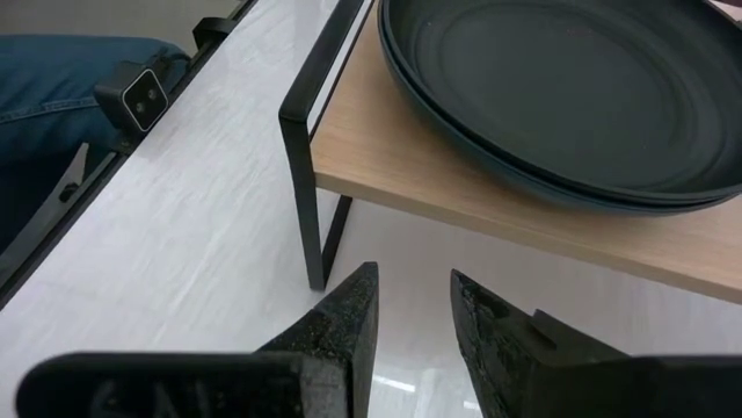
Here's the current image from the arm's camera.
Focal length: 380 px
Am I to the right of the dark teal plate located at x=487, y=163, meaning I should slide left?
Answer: No
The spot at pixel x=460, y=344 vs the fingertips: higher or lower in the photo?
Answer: The spot at pixel x=460, y=344 is lower in the photo.
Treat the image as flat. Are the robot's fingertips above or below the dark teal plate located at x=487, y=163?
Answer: In the image, the robot's fingertips are below the dark teal plate located at x=487, y=163.
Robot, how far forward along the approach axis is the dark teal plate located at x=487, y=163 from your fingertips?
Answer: 4.7 cm in the pointing direction.
